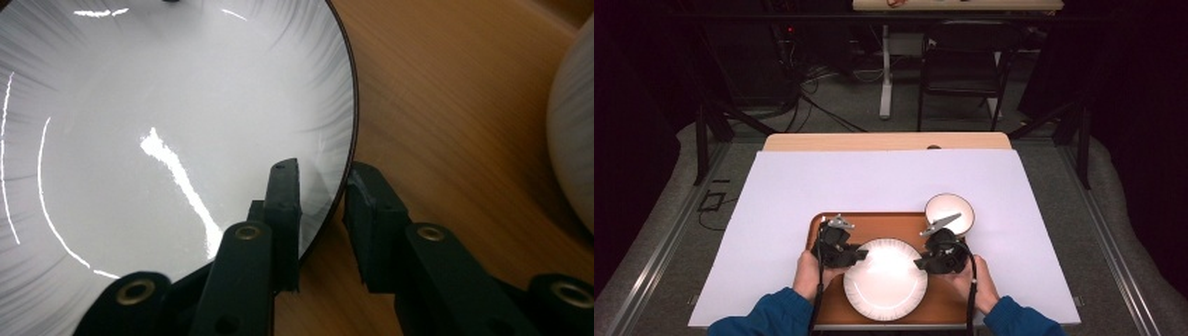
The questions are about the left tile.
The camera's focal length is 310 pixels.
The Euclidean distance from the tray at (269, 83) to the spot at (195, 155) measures 4 cm.
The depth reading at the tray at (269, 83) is 13 cm.
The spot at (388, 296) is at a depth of 12 cm.
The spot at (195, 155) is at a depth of 13 cm.
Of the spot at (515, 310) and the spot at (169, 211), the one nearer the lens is the spot at (515, 310).
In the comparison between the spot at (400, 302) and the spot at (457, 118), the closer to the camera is the spot at (400, 302).
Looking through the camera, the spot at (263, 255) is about 6 cm away.
